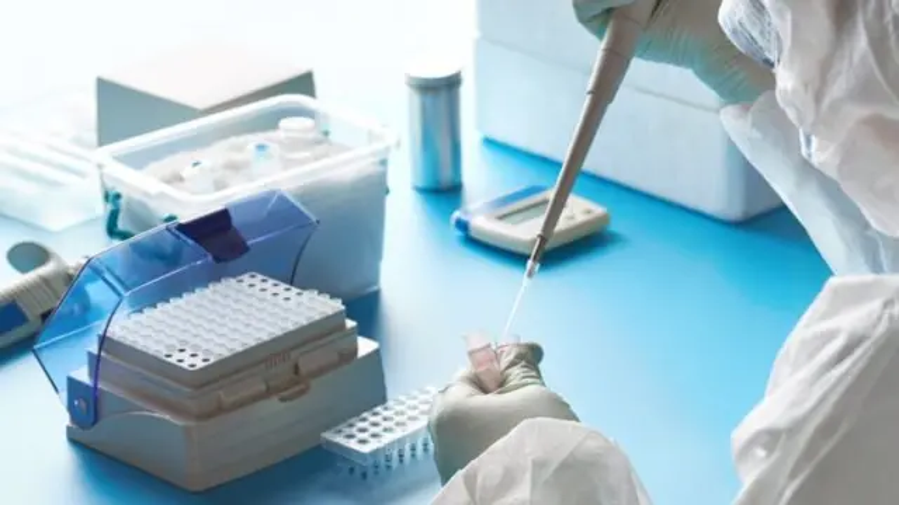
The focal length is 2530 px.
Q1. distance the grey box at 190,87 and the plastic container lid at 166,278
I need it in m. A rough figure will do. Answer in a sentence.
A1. The distance separating the grey box at 190,87 and the plastic container lid at 166,278 is roughly 0.3 m.

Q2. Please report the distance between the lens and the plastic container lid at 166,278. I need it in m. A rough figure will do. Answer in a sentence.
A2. The plastic container lid at 166,278 is at a depth of 1.6 m.

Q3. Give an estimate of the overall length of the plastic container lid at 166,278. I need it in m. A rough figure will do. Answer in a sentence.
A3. At full length, the plastic container lid at 166,278 measures close to 0.2 m.

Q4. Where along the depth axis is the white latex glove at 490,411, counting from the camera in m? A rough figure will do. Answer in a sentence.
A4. The depth of the white latex glove at 490,411 is 1.4 m.

